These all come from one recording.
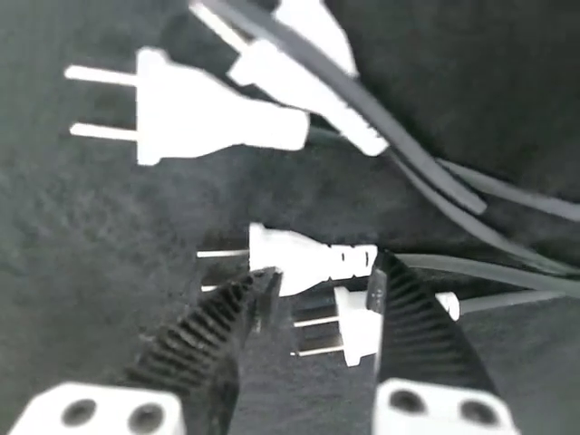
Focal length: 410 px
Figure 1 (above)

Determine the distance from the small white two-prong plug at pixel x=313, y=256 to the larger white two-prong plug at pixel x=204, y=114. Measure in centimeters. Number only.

4.9

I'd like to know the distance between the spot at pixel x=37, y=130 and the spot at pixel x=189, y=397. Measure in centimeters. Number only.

6.8

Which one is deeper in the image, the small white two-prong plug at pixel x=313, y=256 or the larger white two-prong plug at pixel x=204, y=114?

small white two-prong plug

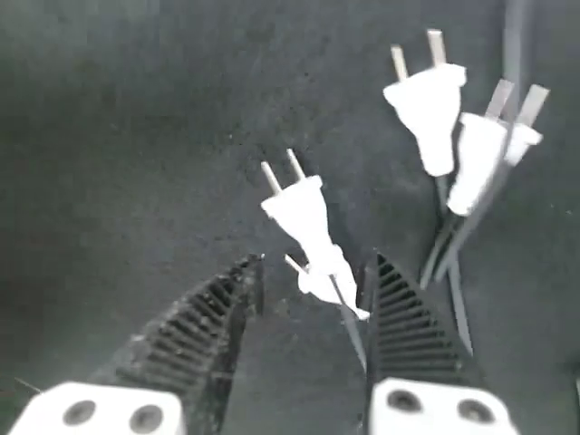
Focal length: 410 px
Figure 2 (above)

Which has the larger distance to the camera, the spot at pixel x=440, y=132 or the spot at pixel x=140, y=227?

spot at pixel x=140, y=227

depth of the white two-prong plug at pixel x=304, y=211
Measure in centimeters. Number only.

17.5

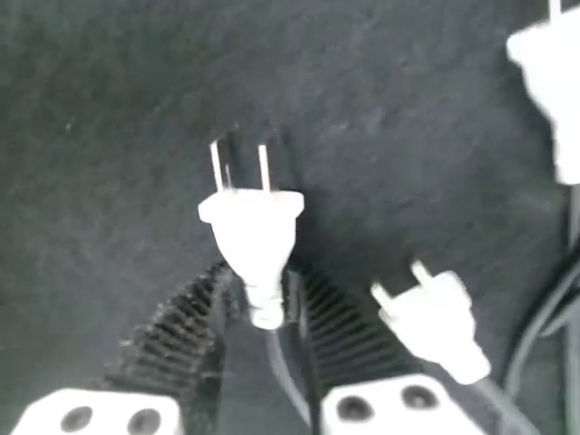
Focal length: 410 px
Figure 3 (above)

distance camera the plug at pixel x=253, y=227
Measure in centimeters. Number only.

9.6

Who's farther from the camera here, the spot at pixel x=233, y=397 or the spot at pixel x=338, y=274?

spot at pixel x=233, y=397

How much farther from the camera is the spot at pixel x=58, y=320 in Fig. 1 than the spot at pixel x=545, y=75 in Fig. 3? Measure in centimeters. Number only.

4.2

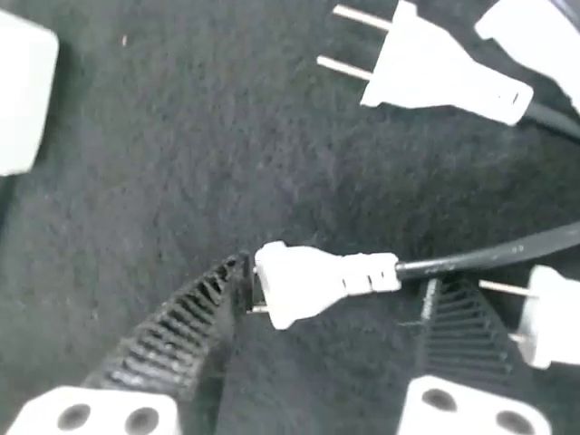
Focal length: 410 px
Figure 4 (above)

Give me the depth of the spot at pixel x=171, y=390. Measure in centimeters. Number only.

8.0

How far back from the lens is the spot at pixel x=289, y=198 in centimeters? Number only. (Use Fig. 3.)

10.2

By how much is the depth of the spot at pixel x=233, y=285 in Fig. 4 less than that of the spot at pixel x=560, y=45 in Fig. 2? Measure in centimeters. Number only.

3.4

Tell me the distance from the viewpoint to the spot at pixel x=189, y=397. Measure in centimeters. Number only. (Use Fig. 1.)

8.0

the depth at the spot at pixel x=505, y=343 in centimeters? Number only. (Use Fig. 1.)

13.2

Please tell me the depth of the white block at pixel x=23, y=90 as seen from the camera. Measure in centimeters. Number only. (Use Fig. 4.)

12.9

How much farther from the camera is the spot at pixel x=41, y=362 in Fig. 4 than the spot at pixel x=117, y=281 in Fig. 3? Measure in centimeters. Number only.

4.4

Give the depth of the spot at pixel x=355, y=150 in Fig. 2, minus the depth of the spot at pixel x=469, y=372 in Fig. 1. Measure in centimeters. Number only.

8.1

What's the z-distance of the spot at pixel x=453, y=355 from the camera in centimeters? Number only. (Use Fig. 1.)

8.7

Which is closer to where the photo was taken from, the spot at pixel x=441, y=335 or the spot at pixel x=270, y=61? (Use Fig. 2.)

spot at pixel x=441, y=335

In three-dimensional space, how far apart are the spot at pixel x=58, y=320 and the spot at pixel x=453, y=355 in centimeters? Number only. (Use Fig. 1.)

11.4

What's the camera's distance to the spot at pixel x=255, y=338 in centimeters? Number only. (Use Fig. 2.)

21.0

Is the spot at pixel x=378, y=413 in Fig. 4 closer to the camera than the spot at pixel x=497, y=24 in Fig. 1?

no

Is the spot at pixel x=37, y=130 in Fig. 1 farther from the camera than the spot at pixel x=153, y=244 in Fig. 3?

no

